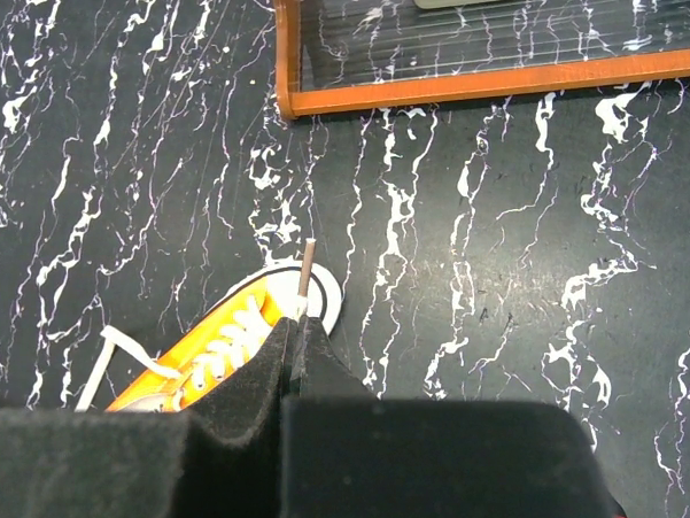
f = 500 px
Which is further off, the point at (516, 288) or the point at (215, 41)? My answer is the point at (215, 41).
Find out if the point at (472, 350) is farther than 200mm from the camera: Yes.
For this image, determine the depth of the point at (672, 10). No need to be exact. Estimated at 422mm.
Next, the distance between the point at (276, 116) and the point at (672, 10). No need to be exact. roughly 347mm
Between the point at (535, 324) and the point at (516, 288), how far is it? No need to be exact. I get 32mm.
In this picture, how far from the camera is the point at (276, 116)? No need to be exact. It's 477mm away.
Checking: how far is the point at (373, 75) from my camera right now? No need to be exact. 463mm from the camera.
